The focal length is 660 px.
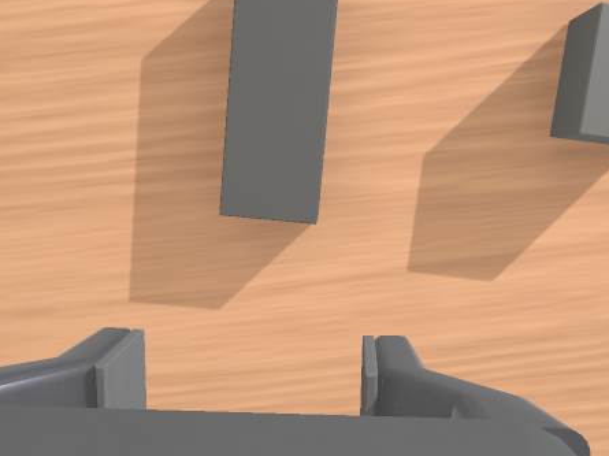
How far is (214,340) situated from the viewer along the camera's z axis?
0.380m

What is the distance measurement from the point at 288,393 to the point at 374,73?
0.187m

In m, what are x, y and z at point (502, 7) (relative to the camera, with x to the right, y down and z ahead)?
(0.106, -0.118, 0.351)

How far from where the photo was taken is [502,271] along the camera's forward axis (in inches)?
14.42

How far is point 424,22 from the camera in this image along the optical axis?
35.4 centimetres

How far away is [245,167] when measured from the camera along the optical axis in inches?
13.24

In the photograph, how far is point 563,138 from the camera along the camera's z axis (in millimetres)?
356

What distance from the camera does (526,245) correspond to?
0.364 meters

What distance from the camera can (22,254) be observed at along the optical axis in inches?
15.00

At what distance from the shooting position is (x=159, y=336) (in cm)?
38.2

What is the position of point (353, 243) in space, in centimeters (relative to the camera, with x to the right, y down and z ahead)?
(2.8, 0.9, 36.9)

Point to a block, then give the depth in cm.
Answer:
(278, 85), 33.1 cm

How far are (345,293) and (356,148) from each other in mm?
82
